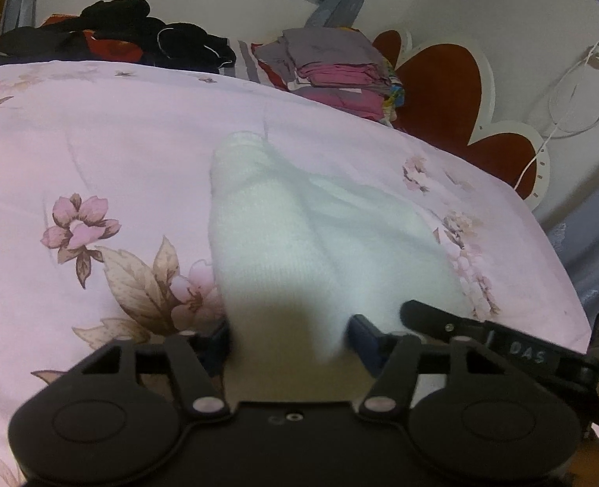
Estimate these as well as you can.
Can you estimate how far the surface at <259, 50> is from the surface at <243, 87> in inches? 51.8
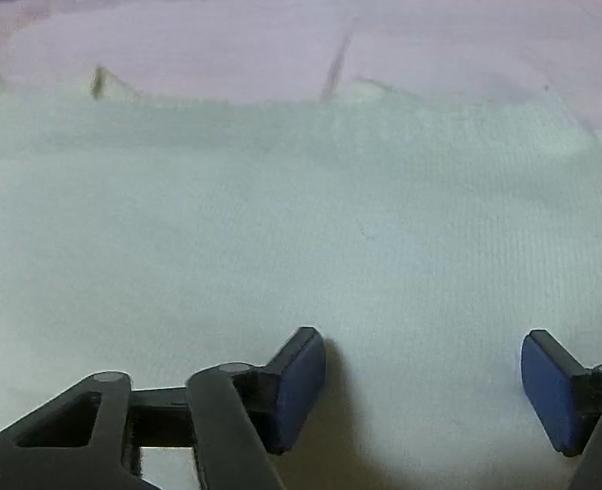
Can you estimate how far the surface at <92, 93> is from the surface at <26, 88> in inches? 2.4
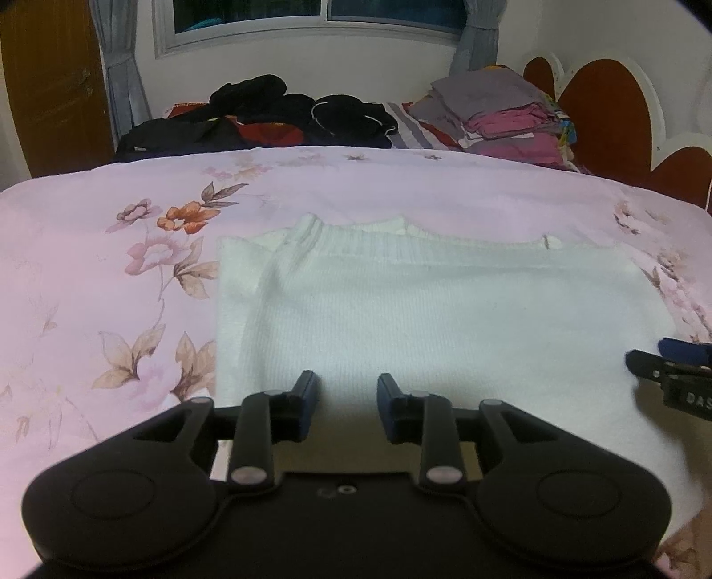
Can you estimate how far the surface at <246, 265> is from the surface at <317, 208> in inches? 3.7
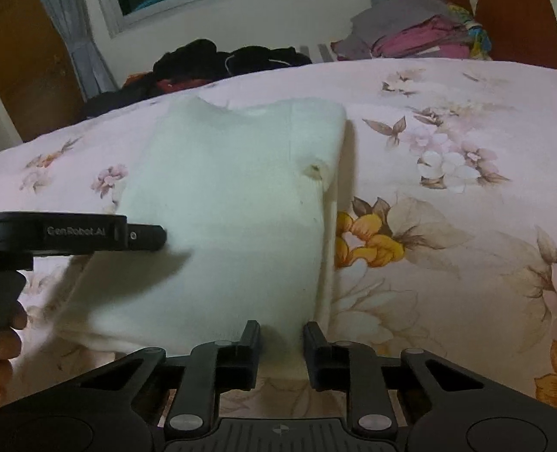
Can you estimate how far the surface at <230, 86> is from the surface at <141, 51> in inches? 68.2
